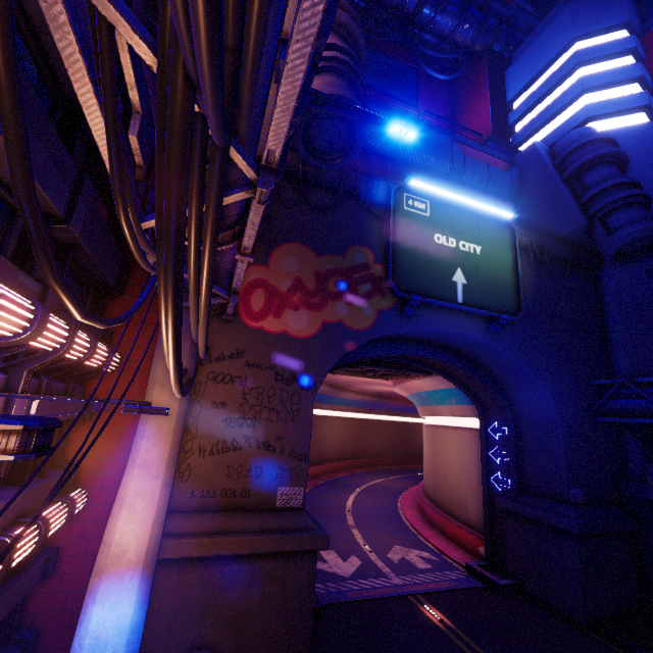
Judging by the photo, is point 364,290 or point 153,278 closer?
point 153,278

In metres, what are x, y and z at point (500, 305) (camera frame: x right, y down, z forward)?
(8.53, -1.03, 16.02)

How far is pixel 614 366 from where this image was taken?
18.7m

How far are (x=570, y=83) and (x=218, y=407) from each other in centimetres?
3356

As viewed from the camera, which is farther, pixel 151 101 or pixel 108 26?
pixel 151 101

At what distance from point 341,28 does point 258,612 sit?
20932mm

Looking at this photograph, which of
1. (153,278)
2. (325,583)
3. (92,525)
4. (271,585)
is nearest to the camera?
(153,278)

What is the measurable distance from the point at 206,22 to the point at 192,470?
11621 millimetres

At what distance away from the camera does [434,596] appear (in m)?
15.5

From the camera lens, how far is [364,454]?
5384cm

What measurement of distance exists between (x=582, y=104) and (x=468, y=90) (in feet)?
43.6

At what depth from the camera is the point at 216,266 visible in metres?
7.75

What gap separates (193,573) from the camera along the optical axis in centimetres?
962

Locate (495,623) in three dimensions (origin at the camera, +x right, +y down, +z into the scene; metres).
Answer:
(7.11, 12.52, 13.74)

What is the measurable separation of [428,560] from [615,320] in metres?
17.9

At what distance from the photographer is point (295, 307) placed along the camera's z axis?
13.0 meters

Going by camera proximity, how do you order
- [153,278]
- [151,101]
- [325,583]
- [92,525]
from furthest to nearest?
[325,583] > [92,525] > [153,278] > [151,101]

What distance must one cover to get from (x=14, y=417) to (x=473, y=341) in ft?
57.0

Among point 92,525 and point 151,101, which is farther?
point 92,525

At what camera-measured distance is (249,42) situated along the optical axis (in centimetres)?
205

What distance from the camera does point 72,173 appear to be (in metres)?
7.79

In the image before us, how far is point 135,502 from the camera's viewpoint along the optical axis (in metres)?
7.64

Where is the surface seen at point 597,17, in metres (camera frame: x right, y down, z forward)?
(20.09, -22.89, 24.22)
